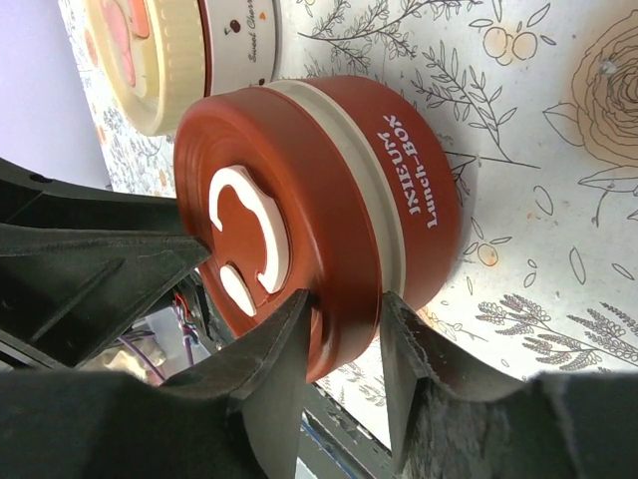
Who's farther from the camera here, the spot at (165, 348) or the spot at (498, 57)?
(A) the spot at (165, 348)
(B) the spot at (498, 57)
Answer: (A) the spot at (165, 348)
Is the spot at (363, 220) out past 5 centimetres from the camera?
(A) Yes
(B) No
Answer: (A) Yes
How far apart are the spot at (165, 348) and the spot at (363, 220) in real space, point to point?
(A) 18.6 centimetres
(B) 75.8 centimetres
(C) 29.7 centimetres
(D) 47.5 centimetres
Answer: (B) 75.8 centimetres
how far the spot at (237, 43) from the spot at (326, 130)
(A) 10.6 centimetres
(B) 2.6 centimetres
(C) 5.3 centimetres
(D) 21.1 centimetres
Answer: (A) 10.6 centimetres
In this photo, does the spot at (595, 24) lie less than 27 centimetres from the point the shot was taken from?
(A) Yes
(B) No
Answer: (A) Yes
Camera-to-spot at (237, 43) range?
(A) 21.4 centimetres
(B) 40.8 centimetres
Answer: (A) 21.4 centimetres
